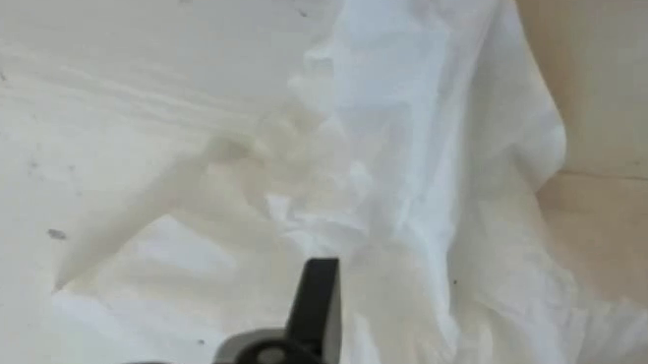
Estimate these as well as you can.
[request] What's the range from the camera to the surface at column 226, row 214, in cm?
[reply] 24.5 centimeters
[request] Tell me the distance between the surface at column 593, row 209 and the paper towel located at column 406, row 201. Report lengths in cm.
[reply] 7.5 centimeters
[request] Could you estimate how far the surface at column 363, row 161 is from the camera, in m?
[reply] 0.235 meters
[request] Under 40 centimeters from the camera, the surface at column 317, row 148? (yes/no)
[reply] Yes
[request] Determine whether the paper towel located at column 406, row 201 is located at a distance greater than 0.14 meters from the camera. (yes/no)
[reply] Yes
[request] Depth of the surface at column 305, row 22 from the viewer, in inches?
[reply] 8.9 inches
